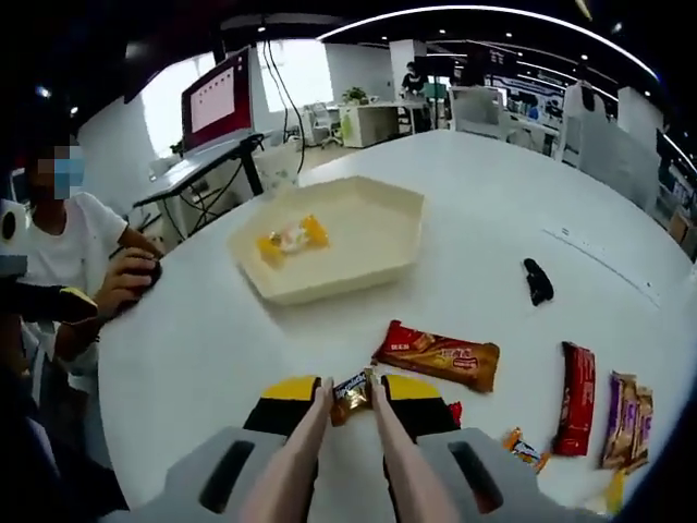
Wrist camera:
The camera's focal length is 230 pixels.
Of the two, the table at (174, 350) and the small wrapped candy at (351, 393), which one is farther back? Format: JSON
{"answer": "table"}
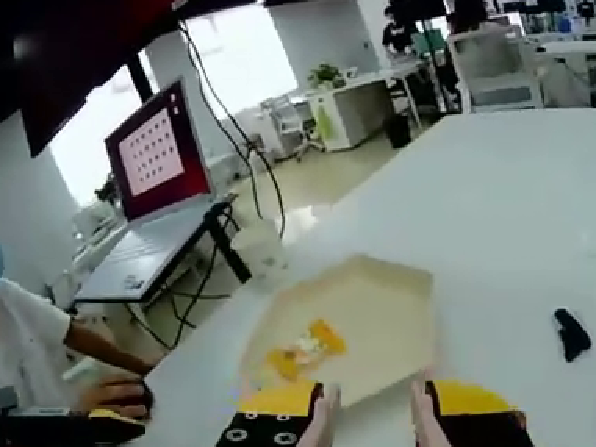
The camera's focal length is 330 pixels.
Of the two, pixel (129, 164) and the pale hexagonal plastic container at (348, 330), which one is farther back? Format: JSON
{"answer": "pixel (129, 164)"}
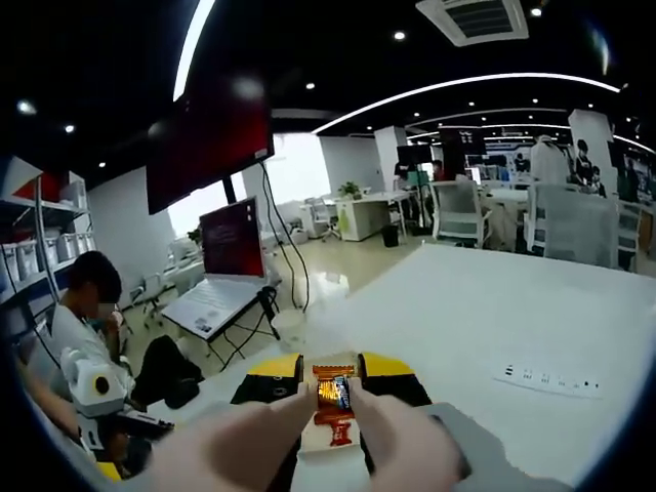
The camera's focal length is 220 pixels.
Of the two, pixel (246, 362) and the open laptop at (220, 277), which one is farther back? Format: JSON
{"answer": "open laptop at (220, 277)"}
